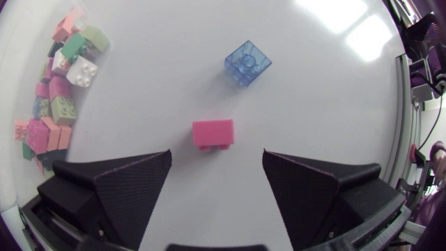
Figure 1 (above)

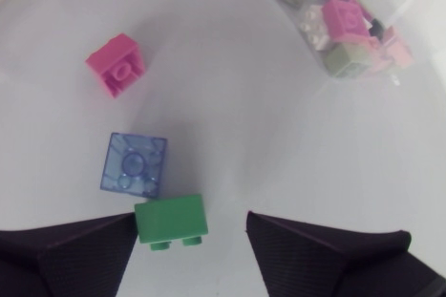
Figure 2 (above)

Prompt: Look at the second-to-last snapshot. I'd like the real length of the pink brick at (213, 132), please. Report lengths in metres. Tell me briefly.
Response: From one end to the other, the pink brick at (213, 132) is roughly 0.031 metres.

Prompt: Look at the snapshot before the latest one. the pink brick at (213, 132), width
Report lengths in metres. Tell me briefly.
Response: In reality, the pink brick at (213, 132) is 0.020 metres wide.

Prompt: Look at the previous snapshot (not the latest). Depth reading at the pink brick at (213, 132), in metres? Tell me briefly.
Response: From the lens, the pink brick at (213, 132) is about 0.119 metres away.

